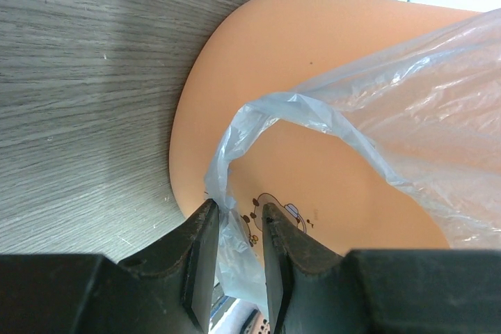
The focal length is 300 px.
[INFO] Euclidean distance to the bag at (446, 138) from fingertips (inches): 3.6
